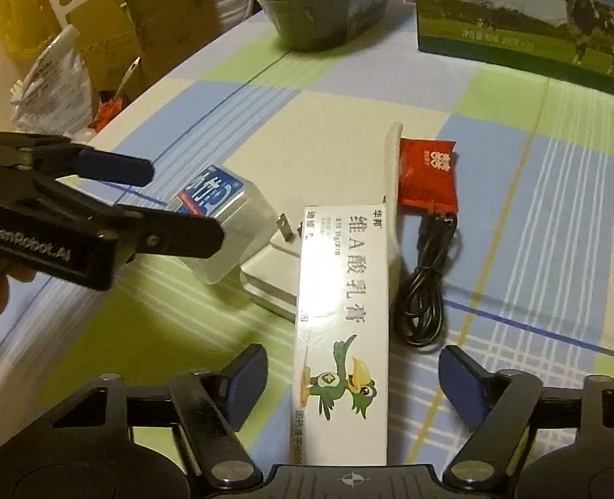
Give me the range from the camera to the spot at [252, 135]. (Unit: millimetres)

~339 millimetres

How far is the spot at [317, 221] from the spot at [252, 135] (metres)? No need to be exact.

~0.18 metres

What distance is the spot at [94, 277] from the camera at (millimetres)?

~129 millimetres

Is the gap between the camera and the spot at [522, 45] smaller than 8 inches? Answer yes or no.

no

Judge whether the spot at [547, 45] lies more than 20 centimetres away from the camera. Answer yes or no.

yes

